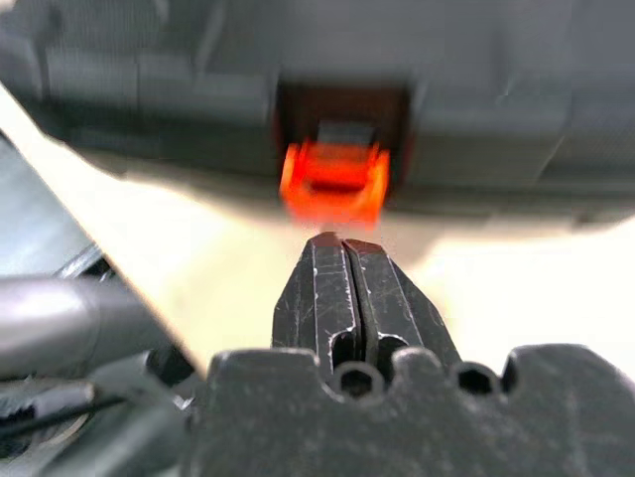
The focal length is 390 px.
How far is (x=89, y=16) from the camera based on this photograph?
12.3cm

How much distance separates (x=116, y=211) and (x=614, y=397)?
0.539ft

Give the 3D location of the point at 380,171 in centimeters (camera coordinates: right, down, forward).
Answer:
(1.8, -1.8, 10.6)

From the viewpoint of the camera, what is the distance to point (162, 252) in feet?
0.49

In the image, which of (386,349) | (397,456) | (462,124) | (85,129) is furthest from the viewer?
(85,129)

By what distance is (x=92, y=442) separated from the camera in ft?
2.61

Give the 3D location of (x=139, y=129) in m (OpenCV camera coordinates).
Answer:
(-0.055, -0.034, 0.124)

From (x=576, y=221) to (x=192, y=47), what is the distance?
0.458 ft

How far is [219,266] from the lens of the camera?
0.479 ft

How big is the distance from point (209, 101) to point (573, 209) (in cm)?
11.7

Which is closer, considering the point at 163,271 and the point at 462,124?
the point at 462,124

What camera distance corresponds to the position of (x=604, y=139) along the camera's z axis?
0.333 feet

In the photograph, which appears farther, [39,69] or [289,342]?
[39,69]

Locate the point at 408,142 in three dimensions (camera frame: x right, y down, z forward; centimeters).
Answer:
(2.5, -2.6, 10.8)

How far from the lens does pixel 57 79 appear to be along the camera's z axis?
119mm

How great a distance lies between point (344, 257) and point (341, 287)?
0.43 inches

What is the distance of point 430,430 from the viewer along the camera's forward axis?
1.67 inches

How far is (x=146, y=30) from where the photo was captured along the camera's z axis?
120 mm

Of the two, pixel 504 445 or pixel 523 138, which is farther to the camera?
pixel 523 138

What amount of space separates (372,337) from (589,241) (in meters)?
0.12

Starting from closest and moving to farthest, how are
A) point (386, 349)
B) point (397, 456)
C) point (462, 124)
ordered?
point (397, 456) < point (386, 349) < point (462, 124)

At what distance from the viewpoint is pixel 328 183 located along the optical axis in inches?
4.19

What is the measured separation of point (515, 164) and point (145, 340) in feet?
1.33
